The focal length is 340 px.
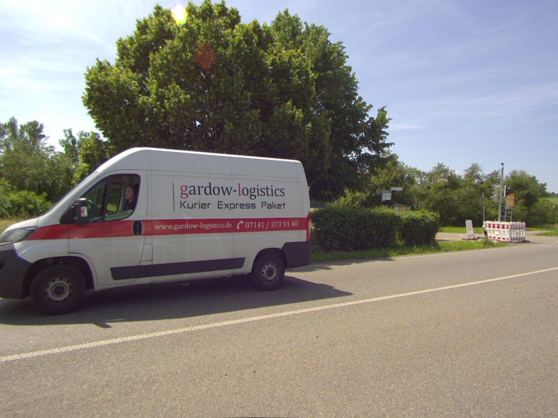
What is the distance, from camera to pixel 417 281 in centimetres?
749

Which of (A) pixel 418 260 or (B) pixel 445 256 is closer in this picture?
(A) pixel 418 260

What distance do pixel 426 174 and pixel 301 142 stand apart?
3077 centimetres

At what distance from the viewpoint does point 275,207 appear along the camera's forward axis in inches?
259

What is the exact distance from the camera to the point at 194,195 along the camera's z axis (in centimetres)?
570

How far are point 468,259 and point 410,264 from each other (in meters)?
2.66

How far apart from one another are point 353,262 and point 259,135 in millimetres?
5719

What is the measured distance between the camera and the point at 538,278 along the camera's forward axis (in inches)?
326

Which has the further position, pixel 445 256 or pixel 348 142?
pixel 348 142

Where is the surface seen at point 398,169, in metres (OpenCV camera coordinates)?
(10.99, -3.54, 32.40)

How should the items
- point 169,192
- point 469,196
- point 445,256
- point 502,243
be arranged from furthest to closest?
point 469,196, point 502,243, point 445,256, point 169,192

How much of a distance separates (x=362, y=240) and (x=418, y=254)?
215 centimetres

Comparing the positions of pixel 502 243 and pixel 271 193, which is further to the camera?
pixel 502 243

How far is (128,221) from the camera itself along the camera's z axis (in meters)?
5.12

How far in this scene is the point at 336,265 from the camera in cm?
957

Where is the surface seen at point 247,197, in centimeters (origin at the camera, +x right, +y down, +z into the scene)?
(-58, -20, 626)

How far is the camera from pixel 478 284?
7.31 meters

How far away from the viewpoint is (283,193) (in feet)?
21.9

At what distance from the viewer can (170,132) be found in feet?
39.2

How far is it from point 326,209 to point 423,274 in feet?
10.3

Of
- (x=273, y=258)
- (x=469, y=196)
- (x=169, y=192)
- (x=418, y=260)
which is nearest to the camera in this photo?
(x=169, y=192)

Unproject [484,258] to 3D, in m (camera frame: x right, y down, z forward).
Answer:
(6.65, 1.55, 11.54)

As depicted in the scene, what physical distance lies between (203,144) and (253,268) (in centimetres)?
629
